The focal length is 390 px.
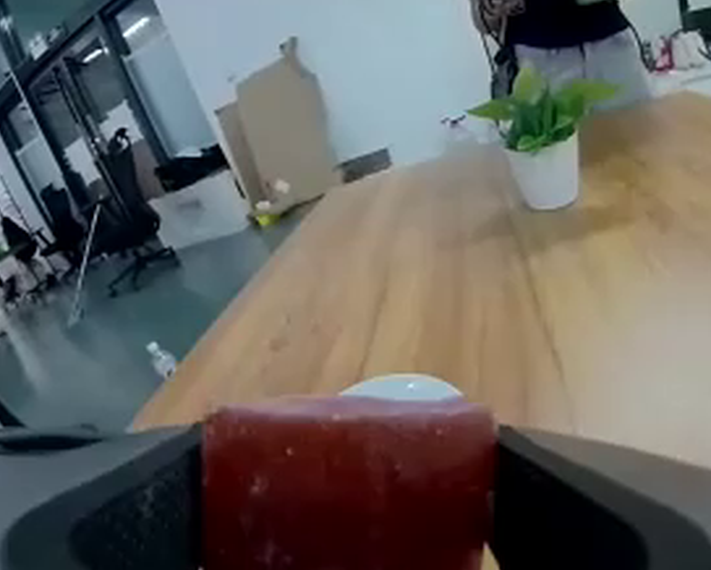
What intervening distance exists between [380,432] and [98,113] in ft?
17.105

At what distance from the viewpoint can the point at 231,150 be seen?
3.342 metres

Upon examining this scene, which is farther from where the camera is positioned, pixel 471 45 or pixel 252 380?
pixel 471 45

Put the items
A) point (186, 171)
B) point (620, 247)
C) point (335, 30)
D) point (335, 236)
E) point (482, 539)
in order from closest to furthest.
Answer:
point (482, 539) → point (620, 247) → point (335, 236) → point (335, 30) → point (186, 171)

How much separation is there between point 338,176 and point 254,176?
0.777 metres

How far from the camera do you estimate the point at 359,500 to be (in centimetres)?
7.5

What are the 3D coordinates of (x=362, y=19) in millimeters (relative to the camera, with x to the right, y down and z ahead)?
(55, -2060, 2682)

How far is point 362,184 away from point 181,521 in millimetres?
1017

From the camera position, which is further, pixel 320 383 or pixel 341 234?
pixel 341 234

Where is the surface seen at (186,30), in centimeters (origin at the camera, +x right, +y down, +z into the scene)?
(-154.1, -229.0, 299.2)

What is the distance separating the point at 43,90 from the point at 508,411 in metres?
5.922

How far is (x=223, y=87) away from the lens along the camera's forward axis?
3.215m

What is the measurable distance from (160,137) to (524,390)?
4.508 meters

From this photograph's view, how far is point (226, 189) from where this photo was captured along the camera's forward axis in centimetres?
332.0

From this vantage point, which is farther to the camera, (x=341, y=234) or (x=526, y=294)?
(x=341, y=234)

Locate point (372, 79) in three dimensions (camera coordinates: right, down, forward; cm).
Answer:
(14.0, -164.1, 291.3)

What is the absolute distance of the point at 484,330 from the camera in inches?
14.83

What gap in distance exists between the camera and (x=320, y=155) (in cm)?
315.6

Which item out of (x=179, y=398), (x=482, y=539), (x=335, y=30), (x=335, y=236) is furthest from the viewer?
(x=335, y=30)

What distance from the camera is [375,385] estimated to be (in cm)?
35.9

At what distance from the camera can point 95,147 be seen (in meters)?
3.846

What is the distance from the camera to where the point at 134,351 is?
2066mm

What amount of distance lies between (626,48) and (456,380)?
36.86 inches
